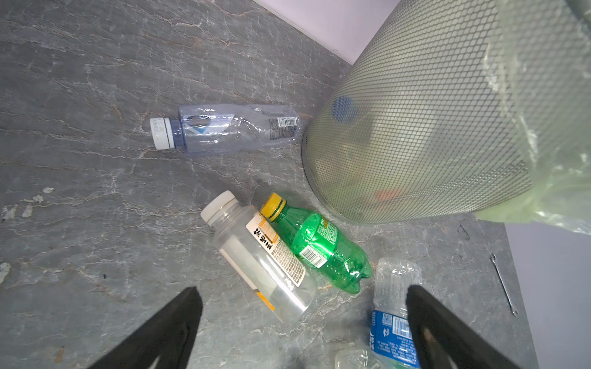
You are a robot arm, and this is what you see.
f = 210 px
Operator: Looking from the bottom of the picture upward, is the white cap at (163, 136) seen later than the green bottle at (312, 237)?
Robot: yes
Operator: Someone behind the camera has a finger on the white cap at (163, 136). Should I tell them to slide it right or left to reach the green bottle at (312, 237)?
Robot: right
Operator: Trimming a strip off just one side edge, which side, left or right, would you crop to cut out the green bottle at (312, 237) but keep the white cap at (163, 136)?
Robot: right
